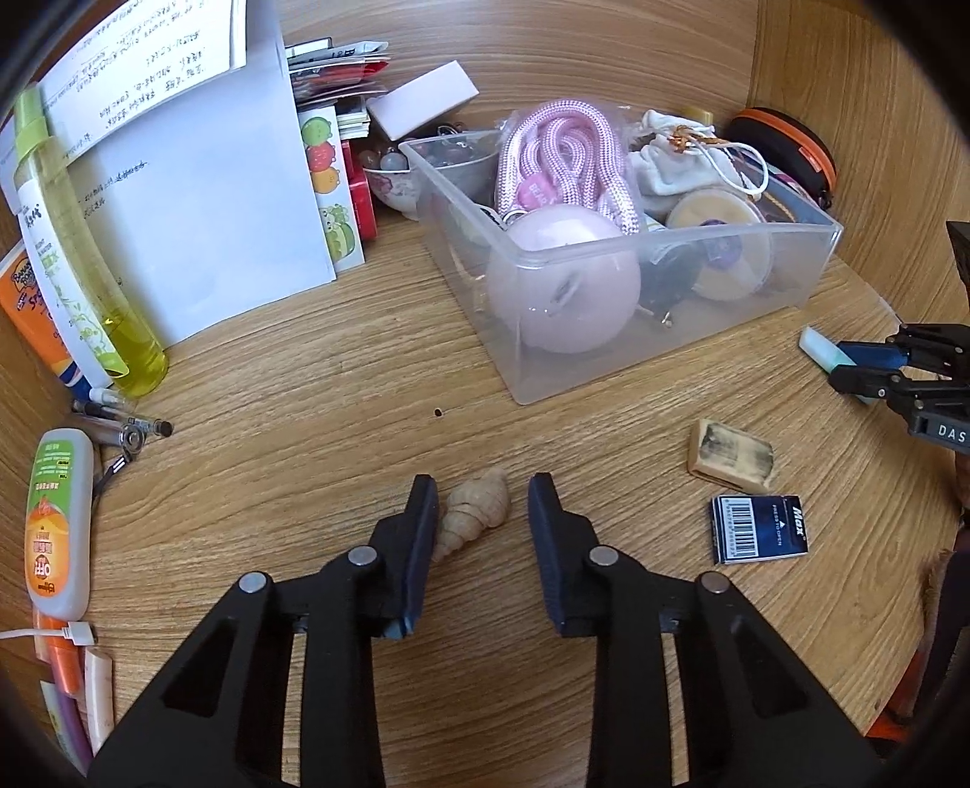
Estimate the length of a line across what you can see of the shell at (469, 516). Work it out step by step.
Physical size ≈ 1.8 cm
Opposite edges: (452, 488), (481, 536)
Size in pixels = √((481 - 452)² + (536 - 488)²) = 56 px
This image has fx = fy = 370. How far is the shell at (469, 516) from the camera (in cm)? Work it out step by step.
Depth = focal length · physical size / size in pixels = 370 · 1.8 / 56 = 11.9 cm
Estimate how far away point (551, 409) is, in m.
0.154
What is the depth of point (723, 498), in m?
0.118
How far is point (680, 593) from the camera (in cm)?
6.5
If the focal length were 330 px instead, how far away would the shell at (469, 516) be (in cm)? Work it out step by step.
Depth = focal length · physical size / size in pixels = 330 · 1.8 / 56 = 10.6 cm
